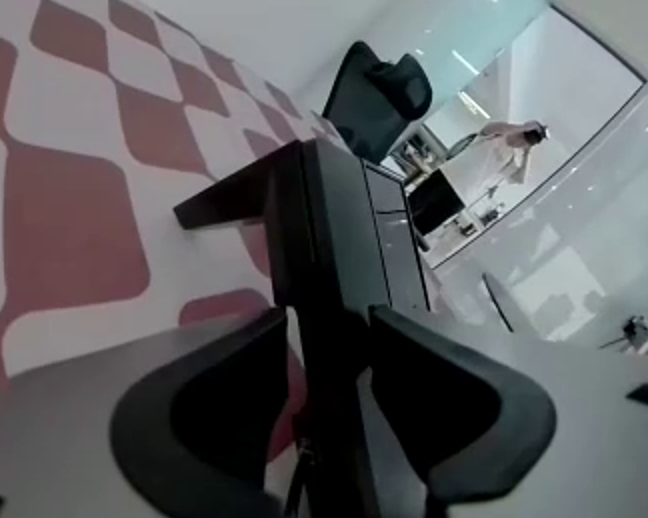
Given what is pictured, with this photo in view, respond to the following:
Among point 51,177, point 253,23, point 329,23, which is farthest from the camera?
point 329,23

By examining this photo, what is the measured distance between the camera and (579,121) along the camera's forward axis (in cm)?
147.2

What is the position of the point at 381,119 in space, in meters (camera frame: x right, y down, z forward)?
(0.225, -0.535, 1.068)

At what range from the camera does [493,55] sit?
1550mm

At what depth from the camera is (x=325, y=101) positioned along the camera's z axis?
135.8 centimetres

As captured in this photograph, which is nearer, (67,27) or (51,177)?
(51,177)

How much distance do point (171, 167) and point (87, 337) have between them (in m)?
0.122

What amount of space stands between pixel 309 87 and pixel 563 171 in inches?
65.20

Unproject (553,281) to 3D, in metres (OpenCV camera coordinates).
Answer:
(1.492, 0.231, 1.771)

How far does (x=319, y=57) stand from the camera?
3.538 feet

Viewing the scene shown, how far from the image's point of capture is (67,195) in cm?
11.8

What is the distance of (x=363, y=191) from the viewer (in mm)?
135

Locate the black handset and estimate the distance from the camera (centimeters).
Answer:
(337, 249), 11.7 centimeters

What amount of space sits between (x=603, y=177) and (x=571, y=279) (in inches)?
26.76

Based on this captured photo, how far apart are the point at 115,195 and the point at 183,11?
3.053 ft

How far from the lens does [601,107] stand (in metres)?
1.326

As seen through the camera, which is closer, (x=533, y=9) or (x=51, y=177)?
(x=51, y=177)

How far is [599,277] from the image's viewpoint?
5.182 ft
